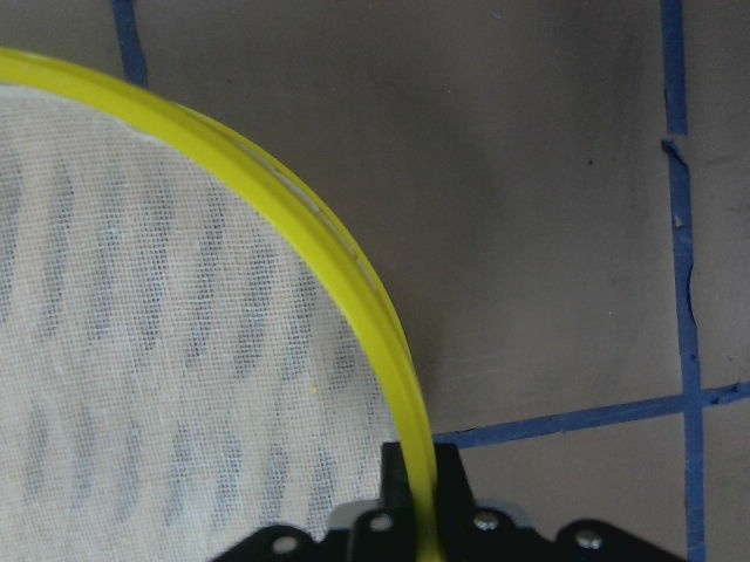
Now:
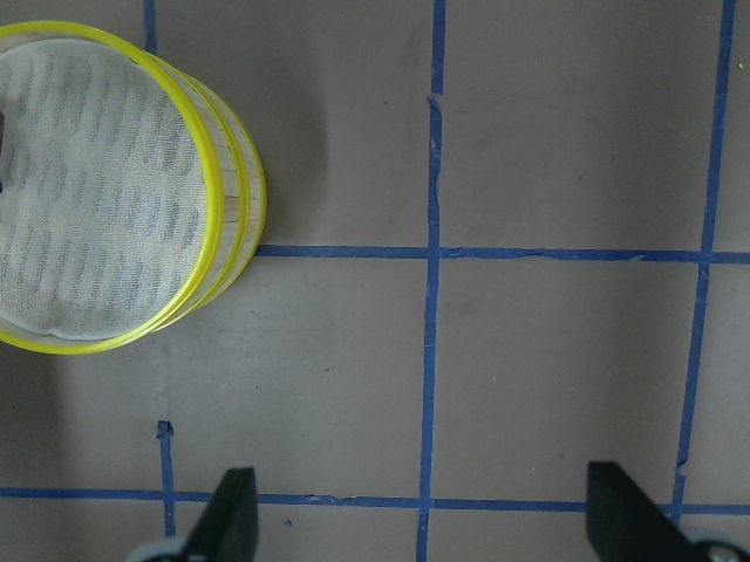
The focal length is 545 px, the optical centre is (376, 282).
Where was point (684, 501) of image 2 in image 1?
out of view
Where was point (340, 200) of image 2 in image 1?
[529, 342]
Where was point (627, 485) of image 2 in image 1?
on the gripper
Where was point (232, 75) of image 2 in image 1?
[310, 153]
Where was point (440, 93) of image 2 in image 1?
[682, 131]
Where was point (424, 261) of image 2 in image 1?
[679, 417]
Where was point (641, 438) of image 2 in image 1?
out of view
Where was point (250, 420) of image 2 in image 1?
out of view
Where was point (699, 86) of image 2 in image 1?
out of view
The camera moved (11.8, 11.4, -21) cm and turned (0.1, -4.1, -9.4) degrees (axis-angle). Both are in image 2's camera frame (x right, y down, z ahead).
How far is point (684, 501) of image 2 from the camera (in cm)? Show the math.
Match in image 1: out of view, so can't triangulate
Depth by eye ≈ 50.3 cm
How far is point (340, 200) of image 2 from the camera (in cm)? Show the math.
Match in image 1: (529, 342)
Lens distortion: small
With the camera's turn undone = (529, 342) rotated by (-0.1, 4.1, 9.4) degrees = (560, 372)
Disparity in x = 560 - 340 = 220 px
Pixels from centre = 560 - 376 = 184 px
Depth = (focal length × move right - pixels from centre × move ahead) / disparity = (545 × 11.8 - 184 × (-21)) / 220 = (6431 - (-3864)) / 220 = 10295 / 220 = 46.8 cm
